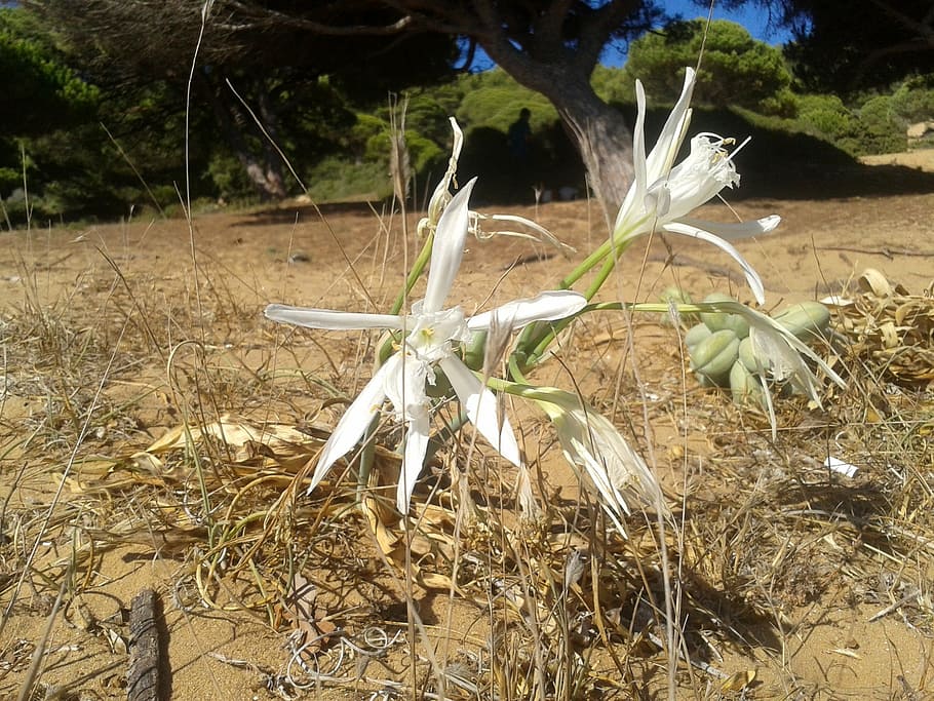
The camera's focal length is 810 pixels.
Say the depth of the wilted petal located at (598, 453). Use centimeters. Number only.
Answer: 27.4
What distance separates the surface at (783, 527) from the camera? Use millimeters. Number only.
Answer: 404
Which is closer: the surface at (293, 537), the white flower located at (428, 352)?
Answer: white flower located at (428, 352)
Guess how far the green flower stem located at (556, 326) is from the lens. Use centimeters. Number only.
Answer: 31.4
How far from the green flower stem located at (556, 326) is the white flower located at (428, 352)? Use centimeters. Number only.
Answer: 5.8
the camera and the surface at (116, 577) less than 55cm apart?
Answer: yes
